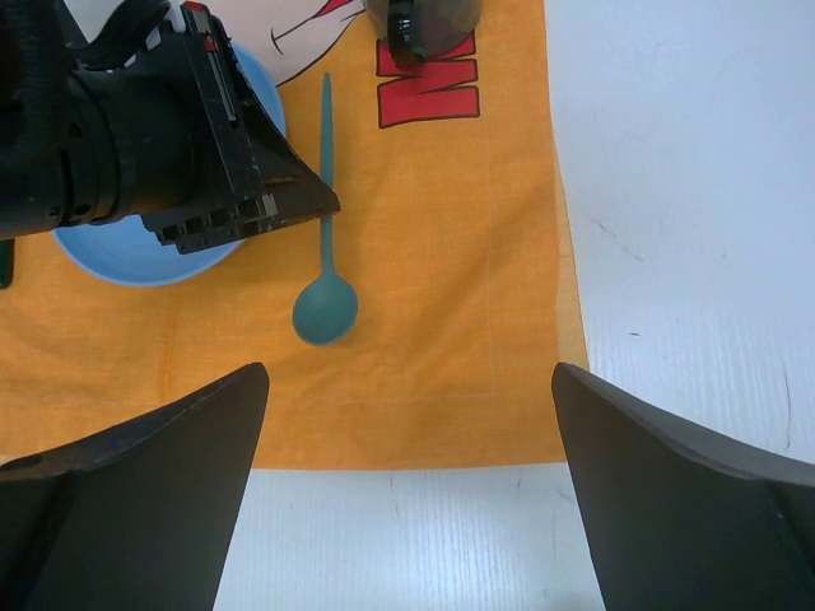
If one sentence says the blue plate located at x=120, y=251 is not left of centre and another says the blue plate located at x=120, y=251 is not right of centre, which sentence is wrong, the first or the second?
the first
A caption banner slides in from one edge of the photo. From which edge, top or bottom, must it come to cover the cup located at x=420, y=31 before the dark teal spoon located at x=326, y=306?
top
